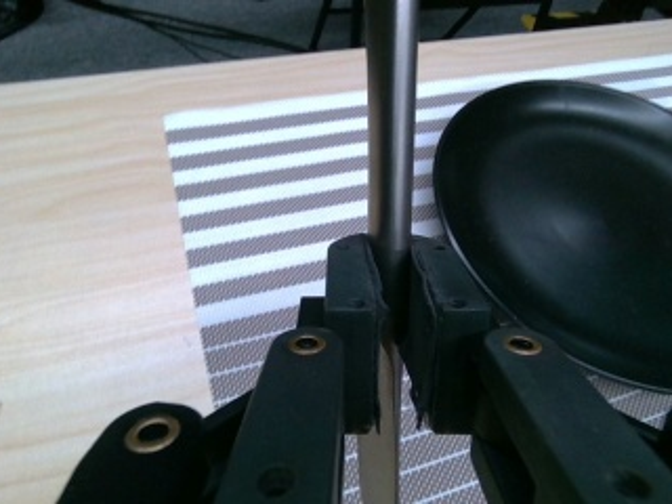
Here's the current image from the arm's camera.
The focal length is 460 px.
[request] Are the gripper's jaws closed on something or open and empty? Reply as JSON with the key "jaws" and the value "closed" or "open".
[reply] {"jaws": "closed"}
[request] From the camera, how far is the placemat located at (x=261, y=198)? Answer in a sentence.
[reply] It's roughly 27 cm from the lens.
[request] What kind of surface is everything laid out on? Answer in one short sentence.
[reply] It is a light table with a wood-grain look.
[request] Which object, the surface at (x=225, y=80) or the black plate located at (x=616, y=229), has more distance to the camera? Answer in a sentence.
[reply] The surface at (x=225, y=80) is more distant.
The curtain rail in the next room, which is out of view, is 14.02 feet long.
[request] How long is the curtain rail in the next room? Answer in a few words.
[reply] 14.02 feet
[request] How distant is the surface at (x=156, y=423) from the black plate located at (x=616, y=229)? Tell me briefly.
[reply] Close to 28 cm.
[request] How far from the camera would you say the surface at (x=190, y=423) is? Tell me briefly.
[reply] Close to 6 cm.
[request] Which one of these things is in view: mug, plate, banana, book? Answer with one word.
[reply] Plate
